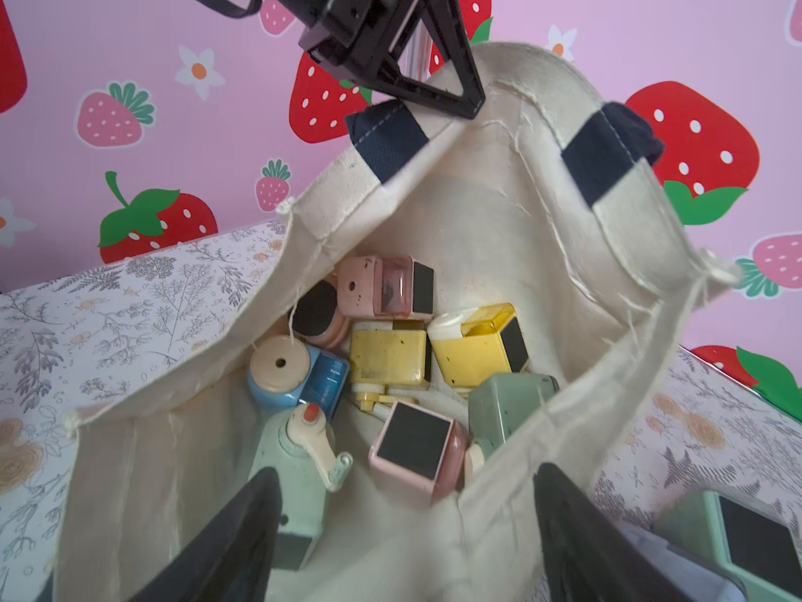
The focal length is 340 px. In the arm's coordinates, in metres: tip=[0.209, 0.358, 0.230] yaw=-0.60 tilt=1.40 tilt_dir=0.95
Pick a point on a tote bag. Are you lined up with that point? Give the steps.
Tote bag: pixel (502, 234)
Going straight down, the gripper lands: below the image
Gap right in the image ≈ 0.081 m
Gap up in the image ≈ 0.206 m
Image right, in the arm's axes = (cos(yaw), sin(yaw)) = (cos(-0.60), sin(-0.60)) = (0.825, -0.565)
Image up, in the arm's axes = (-sin(yaw), cos(yaw)) = (0.565, 0.825)
Move = gap right × image right + gap up × image up = 0.081 × (0.825, -0.565) + 0.206 × (0.565, 0.825) = (0.183, 0.124) m
New position = tip + move = (0.209, 0.358) + (0.183, 0.124) = (0.392, 0.482) m
Distance to move = √(0.183² + 0.124²) = 0.221 m
Lined up (within 0.02 m)? 0.221 ≥ 0.02, so no
